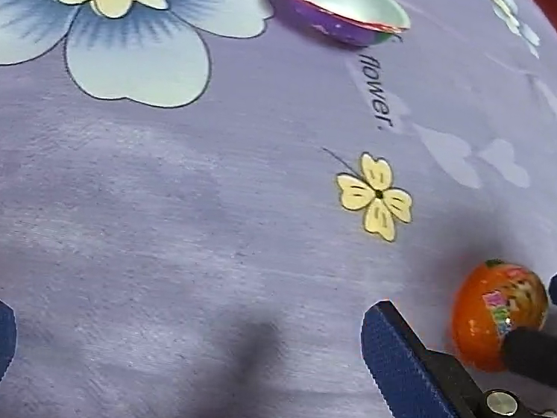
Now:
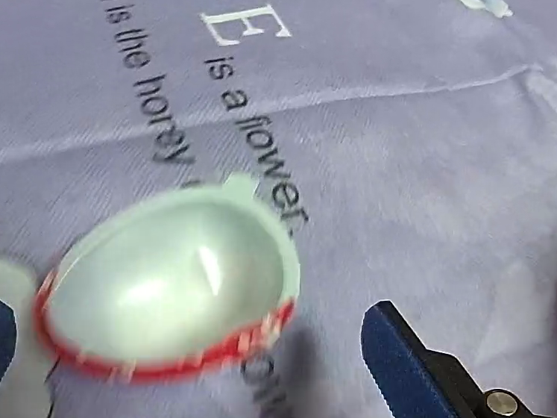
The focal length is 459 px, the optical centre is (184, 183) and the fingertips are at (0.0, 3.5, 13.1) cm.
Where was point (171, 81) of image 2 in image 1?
out of view
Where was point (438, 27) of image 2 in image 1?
[488, 28]
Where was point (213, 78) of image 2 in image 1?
out of view
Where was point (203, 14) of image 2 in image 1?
out of view
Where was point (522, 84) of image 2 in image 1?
[531, 80]
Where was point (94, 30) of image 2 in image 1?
out of view
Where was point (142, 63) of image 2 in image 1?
out of view
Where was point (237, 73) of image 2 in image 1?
out of view
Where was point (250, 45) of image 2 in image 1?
out of view
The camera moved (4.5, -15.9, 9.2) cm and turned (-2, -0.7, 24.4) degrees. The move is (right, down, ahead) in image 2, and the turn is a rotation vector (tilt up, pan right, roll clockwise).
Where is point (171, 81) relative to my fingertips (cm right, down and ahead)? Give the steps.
Same point in image 1: out of view, so can't triangulate
Depth by eye ≈ 18.5 cm
Right of the camera = (x - centre x) × depth / focal length = (171 - 184) × 18.5 / 459 = -0.5 cm
Down from the camera = (y - centre y) × depth / focal length = (81 - 183) × 18.5 / 459 = -4.1 cm
From the fingertips = (right, down, depth) - fingertips = (-0.5, -4.1, 18.5) - (0.0, 3.5, 13.1) = (-0.5, -7.6, 5.4) cm
Would closing now pinch that exact spot? no
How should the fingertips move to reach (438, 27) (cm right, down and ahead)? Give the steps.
Same point in image 1: (488, 28)
Lens distortion: too large to triangulate
Depth by eye ≈ 22.1 cm
Right of the camera ≈ 14.5 cm
Down from the camera ≈ -8.9 cm
From the fingertips = (right, down, depth) - fingertips = (14.5, -8.9, 22.1) - (0.0, 3.5, 13.1) = (14.5, -12.4, 9.0) cm
Would closing now pinch that exact spot? no
